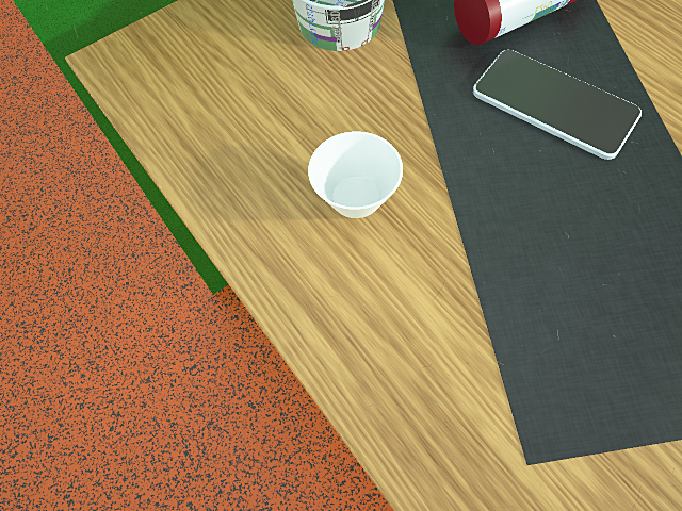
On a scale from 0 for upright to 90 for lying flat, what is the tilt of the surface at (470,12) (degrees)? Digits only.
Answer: 0
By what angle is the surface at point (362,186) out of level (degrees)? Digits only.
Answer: 0
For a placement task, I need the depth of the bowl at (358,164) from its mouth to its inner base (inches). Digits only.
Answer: 1.8
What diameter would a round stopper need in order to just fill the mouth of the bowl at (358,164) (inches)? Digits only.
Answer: 3.2
